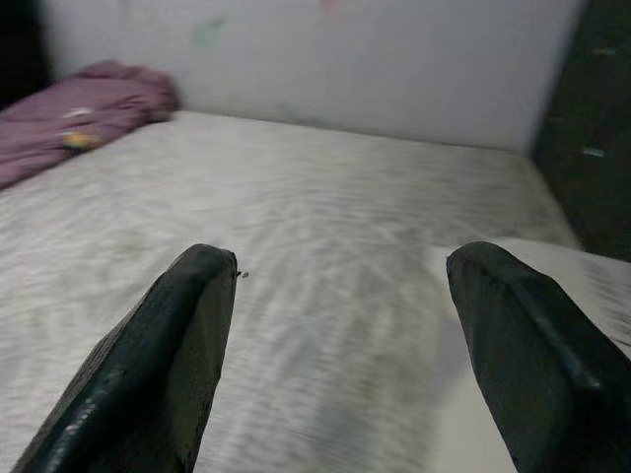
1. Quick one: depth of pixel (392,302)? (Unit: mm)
Roughly 668 millimetres.
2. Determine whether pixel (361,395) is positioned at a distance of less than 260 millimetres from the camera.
No
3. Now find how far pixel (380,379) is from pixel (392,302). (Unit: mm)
I'd say 158 millimetres.
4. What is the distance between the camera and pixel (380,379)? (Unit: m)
That's 0.541 metres.
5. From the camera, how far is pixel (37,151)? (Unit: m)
Its depth is about 1.069 metres.
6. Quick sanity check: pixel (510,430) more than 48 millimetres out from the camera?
Yes
